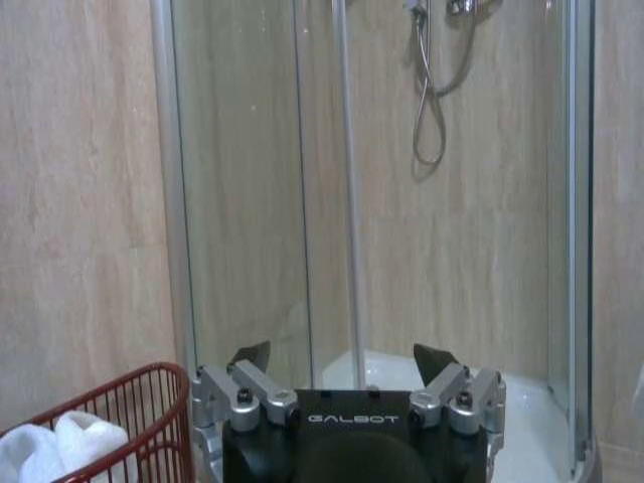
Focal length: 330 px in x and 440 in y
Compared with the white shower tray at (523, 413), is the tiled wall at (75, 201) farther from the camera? no
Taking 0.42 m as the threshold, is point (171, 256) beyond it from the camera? yes
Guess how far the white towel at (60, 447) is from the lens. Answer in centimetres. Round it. 47
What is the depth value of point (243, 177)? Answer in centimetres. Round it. 93
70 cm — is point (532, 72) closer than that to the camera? no
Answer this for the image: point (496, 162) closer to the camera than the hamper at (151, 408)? no
